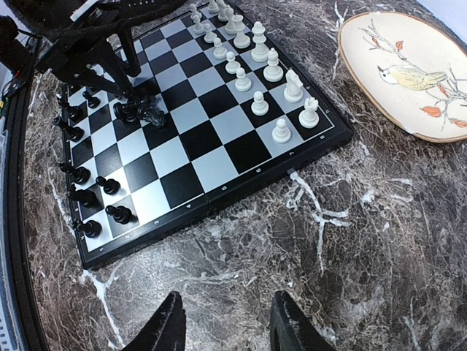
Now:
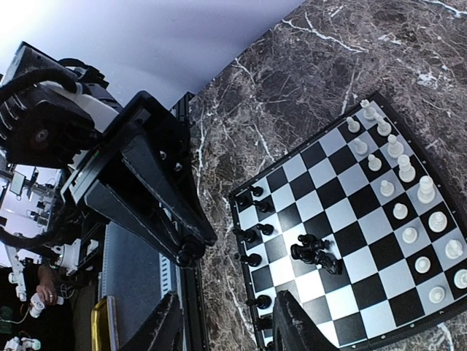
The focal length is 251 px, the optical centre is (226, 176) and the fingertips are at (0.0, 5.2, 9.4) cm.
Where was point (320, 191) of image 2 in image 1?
[152, 63]
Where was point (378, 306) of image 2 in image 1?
[213, 154]
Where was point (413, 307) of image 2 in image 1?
[255, 150]
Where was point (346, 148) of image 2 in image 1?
[185, 30]
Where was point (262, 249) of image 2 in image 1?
[85, 123]
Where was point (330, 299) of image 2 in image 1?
[155, 155]
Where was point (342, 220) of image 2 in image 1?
[172, 81]
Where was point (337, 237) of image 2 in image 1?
[165, 95]
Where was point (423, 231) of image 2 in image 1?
[258, 81]
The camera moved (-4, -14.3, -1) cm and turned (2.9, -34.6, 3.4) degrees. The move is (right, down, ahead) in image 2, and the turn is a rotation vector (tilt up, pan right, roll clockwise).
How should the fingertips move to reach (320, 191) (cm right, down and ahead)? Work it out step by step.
Match in image 1: (152, 63)
Lens distortion: too large to triangulate
Depth ~ 29.8 cm
Right of the camera ~ 11.7 cm
Down from the camera ~ 2.0 cm
From the fingertips = (right, down, depth) - fingertips = (11.7, 2.0, 29.8) - (0.0, 5.2, 9.4) = (11.7, -3.2, 20.4) cm
Between the fingers? no
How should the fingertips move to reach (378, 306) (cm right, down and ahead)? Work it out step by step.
Match in image 1: (213, 154)
Lens distortion: too large to triangulate
Depth ~ 19.7 cm
Right of the camera ~ 15.3 cm
Down from the camera ~ 13.1 cm
From the fingertips = (right, down, depth) - fingertips = (15.3, 13.1, 19.7) - (0.0, 5.2, 9.4) = (15.3, 7.9, 10.3) cm
Between the fingers? no
